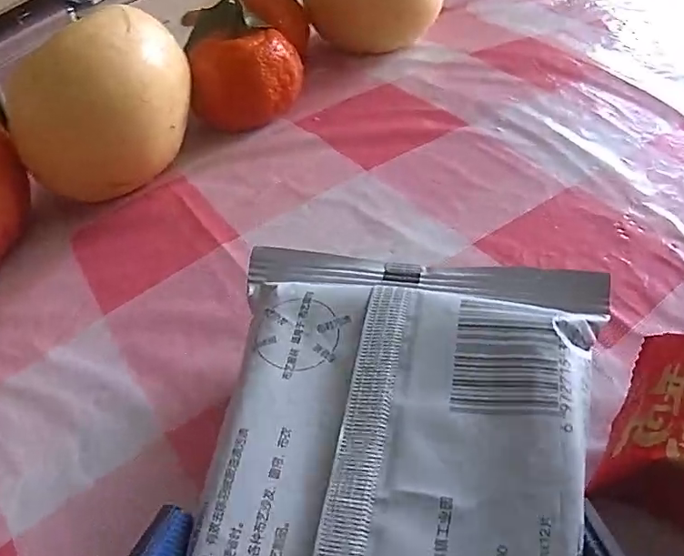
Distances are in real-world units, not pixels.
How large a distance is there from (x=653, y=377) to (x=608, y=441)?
0.82 inches

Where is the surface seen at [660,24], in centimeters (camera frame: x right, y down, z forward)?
(22.6, -19.8, 33.5)

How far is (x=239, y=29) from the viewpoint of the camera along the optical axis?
0.233 m

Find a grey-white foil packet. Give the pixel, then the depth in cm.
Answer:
(405, 520), 9.7 cm

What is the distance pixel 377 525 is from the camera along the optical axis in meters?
0.097

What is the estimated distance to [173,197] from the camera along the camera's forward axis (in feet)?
0.725

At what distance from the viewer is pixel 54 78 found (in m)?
0.184

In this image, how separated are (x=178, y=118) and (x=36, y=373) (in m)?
0.114

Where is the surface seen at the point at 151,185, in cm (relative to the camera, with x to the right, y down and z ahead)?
(-8.2, -4.2, 23.0)

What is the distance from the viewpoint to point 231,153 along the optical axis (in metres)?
0.240

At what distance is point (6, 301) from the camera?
0.193 meters

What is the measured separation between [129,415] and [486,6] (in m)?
0.343

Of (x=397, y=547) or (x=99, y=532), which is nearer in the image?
(x=397, y=547)

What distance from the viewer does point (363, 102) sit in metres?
0.258

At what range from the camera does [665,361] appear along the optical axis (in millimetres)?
118

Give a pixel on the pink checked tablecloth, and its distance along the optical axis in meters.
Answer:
[468, 145], 0.224 meters

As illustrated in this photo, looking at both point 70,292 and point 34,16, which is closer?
point 70,292

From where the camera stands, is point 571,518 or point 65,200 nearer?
point 571,518

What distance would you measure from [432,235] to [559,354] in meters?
0.079
